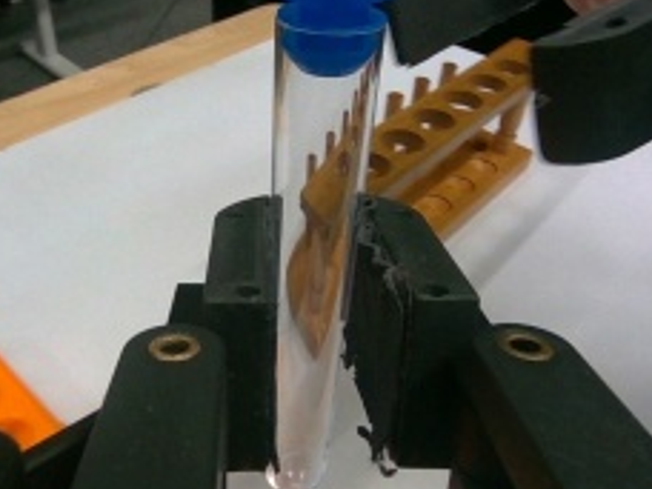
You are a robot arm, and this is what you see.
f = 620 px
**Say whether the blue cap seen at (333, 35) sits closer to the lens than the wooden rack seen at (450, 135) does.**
Yes.

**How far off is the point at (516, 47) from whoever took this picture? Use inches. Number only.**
16.1

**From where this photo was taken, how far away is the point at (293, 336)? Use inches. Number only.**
3.4

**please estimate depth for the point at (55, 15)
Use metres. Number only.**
2.079

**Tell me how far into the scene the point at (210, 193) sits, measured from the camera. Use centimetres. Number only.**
40.1

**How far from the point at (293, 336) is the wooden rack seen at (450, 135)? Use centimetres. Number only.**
24.8

